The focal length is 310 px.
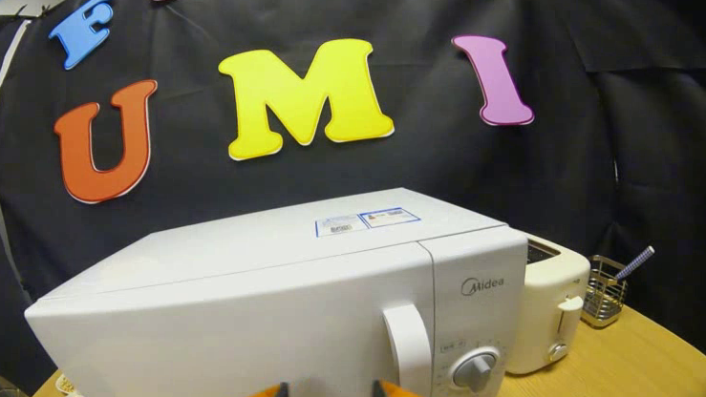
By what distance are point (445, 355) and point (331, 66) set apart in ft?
2.043

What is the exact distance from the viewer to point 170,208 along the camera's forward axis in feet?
1.764

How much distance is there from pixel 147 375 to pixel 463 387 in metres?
0.236

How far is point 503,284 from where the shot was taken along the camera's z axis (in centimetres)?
17.1

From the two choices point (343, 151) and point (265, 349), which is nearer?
point (265, 349)

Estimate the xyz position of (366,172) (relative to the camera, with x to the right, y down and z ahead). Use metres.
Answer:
(0.027, -0.061, 0.615)

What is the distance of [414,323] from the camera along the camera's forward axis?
146mm

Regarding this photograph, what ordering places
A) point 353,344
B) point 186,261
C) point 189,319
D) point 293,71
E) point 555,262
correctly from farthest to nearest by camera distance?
1. point 293,71
2. point 555,262
3. point 186,261
4. point 353,344
5. point 189,319

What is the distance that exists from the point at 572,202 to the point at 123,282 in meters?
0.879

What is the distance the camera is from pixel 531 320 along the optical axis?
25.7cm

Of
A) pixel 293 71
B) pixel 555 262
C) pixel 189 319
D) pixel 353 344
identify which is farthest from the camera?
pixel 293 71

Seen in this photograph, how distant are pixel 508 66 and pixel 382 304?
755mm

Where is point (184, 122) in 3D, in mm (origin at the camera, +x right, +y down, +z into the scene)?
(-336, -192, 543)

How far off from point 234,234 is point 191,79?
492 millimetres

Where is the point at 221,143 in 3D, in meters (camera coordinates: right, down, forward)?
(-0.258, -0.134, 0.564)

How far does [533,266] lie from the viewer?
0.281 m

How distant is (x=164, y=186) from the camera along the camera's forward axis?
53.5cm

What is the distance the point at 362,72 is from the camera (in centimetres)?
60.9

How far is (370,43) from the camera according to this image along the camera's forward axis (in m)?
0.608

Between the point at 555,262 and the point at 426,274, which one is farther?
the point at 555,262

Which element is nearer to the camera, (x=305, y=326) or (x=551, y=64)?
(x=305, y=326)

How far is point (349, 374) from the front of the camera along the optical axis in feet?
0.524

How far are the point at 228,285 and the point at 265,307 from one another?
2.4 centimetres
